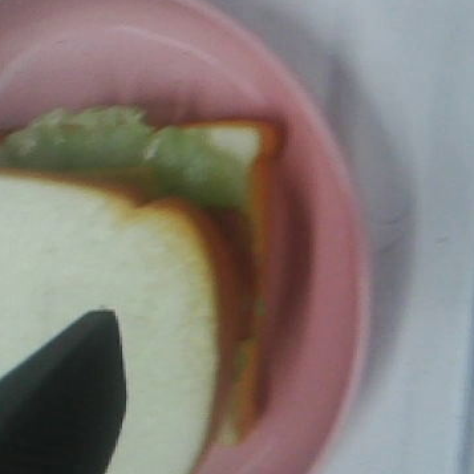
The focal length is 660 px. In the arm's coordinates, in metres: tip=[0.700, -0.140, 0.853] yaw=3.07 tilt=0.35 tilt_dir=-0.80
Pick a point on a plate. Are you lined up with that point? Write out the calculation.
Plate: pixel (71, 40)
Where the gripper would land: (397, 224)
Offset right in the image ≈ -0.121 m
Offset up in the image ≈ 0.063 m
Image right, in the arm's axes = (cos(yaw), sin(yaw)) = (cos(3.07), sin(3.07)) = (-0.997, 0.072)
Image up, in the arm's axes = (-sin(yaw), cos(yaw)) = (-0.072, -0.997)
Move = offset right * image right + offset up * image up = -0.121 * (-0.997, 0.072) + 0.063 * (-0.072, -0.997) = (0.116, -0.072) m
Target = tip + move = (0.700, -0.140) + (0.116, -0.072) = (0.816, -0.212) m
Length of the move = sqrt(0.116^2 + (-0.072)^2) = 0.137 m
Lined up (within 0.02 m)? 0.137 >= 0.02, so no
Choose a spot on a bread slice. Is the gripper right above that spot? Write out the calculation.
Bread slice: pixel (3, 255)
Where the gripper would land: (397, 224)
Offset right in the image ≈ -0.113 m
Offset up in the image ≈ -0.005 m
Image right, in the arm's axes = (cos(yaw), sin(yaw)) = (cos(3.07), sin(3.07)) = (-0.997, 0.072)
Image up, in the arm's axes = (-sin(yaw), cos(yaw)) = (-0.072, -0.997)
Move = offset right * image right + offset up * image up = -0.113 * (-0.997, 0.072) + (-0.005) * (-0.072, -0.997) = (0.113, -0.003) m
Target = tip + move = (0.700, -0.140) + (0.113, -0.003) = (0.813, -0.143) m
Length of the move = sqrt(0.113^2 + (-0.003)^2) = 0.113 m
Lined up (within 0.02 m)? 0.113 >= 0.02, so no
